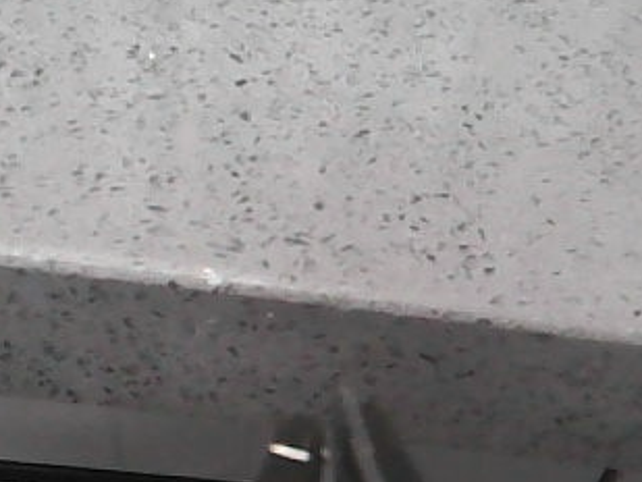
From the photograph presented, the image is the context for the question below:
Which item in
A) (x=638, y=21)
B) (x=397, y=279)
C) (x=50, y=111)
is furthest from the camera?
(x=638, y=21)

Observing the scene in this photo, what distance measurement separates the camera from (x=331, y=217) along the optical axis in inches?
7.23

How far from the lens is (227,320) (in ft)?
0.571

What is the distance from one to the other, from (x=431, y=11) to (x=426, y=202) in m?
0.068

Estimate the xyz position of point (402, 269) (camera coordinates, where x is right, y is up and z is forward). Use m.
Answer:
(0.014, -0.005, 0.176)

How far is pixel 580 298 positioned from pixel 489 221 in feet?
0.073

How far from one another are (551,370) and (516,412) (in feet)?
0.040

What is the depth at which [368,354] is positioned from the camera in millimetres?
178

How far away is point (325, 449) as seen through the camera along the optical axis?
0.340 ft

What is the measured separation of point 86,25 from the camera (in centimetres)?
21.7

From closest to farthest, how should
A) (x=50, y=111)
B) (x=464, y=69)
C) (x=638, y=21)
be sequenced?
(x=50, y=111) → (x=464, y=69) → (x=638, y=21)

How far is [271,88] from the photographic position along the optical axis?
209mm

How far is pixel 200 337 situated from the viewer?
0.177 metres

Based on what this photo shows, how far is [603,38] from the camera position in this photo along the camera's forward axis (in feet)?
0.785

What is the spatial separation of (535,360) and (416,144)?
5.0 cm

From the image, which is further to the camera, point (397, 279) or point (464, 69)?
point (464, 69)

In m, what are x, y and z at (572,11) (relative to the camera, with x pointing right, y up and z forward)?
(0.061, 0.055, 0.246)

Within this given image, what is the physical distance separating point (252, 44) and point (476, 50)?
0.166ft

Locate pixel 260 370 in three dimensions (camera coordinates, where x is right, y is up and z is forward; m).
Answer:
(-0.011, -0.023, 0.181)

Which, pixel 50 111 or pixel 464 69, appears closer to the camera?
pixel 50 111

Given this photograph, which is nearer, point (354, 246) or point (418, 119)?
point (354, 246)

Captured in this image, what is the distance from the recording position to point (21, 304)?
6.84 inches

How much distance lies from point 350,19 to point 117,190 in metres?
0.078
